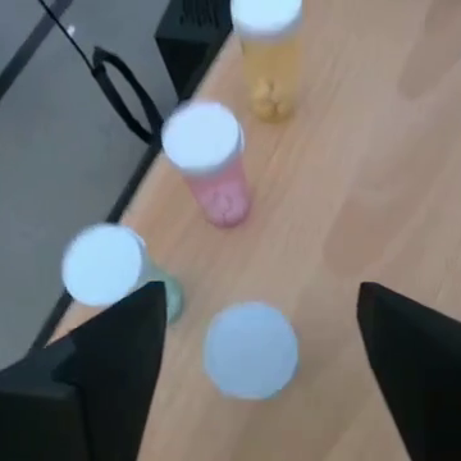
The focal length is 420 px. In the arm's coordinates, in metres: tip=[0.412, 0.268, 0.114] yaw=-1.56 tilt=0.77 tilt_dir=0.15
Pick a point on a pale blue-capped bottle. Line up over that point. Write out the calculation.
Pale blue-capped bottle: pixel (249, 348)
Going straight down, the gripper lands at: (263, 311)
Offset right in the picture ≈ -0.004 m
Offset up in the picture ≈ -0.010 m
Picture right, in the arm's axes = (cos(yaw), sin(yaw)) = (cos(-1.56), sin(-1.56)) = (0.011, -1.000)
Picture up, in the arm's axes = (-sin(yaw), cos(yaw)) = (1.000, 0.011)
Move = offset right × picture right + offset up × picture up = -0.004 × (0.011, -1.000) + (-0.010) × (1.000, 0.011) = (-0.010, 0.004) m
Target = tip + move = (0.412, 0.268) + (-0.010, 0.004) = (0.402, 0.272) m
Length of the move = √((-0.010)² + 0.004²) = 0.011 m
Already lined up (within 0.02 m)? 0.011 < 0.02, so yes
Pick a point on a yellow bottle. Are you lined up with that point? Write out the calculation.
Yellow bottle: pixel (268, 58)
Going straight down, the gripper lands at: (263, 311)
Offset right in the picture ≈ 0.006 m
Offset up in the picture ≈ 0.103 m
Picture right, in the arm's axes = (cos(yaw), sin(yaw)) = (cos(-1.56), sin(-1.56)) = (0.011, -1.000)
Picture up, in the arm's axes = (-sin(yaw), cos(yaw)) = (1.000, 0.011)
Move = offset right × picture right + offset up × picture up = 0.006 × (0.011, -1.000) + 0.103 × (1.000, 0.011) = (0.103, -0.005) m
Target = tip + move = (0.412, 0.268) + (0.103, -0.005) = (0.515, 0.263) m
Length of the move = √(0.103² + (-0.005)²) = 0.103 m
Lined up (within 0.02 m)? 0.103 ≥ 0.02, so no
